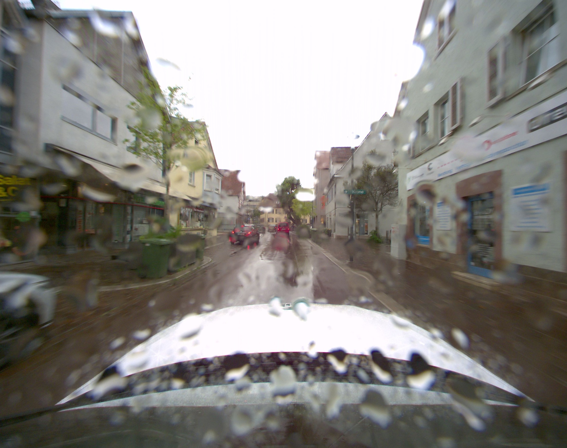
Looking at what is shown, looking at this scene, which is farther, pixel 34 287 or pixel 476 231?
pixel 476 231

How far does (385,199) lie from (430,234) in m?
10.9

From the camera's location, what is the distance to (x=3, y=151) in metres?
6.19

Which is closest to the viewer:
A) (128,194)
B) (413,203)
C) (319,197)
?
(413,203)

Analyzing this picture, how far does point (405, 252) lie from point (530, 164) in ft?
17.7

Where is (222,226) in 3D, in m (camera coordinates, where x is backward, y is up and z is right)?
(-33.19, -0.59, -10.11)

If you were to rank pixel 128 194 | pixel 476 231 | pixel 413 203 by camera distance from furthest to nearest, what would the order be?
pixel 128 194
pixel 413 203
pixel 476 231

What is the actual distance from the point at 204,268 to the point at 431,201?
26.6 ft

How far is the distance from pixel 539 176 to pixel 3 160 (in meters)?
13.2

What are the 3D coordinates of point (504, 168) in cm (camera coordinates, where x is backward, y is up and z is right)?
(-460, 115, 469)

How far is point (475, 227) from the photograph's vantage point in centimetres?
572

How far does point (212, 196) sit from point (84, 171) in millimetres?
11785

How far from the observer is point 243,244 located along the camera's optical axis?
1564cm

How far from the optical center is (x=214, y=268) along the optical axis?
293 inches

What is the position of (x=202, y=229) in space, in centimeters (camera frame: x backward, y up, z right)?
(-1926, -57, -773)

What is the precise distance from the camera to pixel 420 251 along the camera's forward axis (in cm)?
787

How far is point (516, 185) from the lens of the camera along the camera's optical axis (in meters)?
4.34

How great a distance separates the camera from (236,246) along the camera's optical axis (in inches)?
562

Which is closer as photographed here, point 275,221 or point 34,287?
point 34,287

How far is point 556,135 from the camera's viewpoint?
12.0 feet

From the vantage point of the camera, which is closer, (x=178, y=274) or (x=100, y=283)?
(x=100, y=283)

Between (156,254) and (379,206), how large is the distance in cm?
1653

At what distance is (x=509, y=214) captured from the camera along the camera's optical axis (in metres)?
4.45
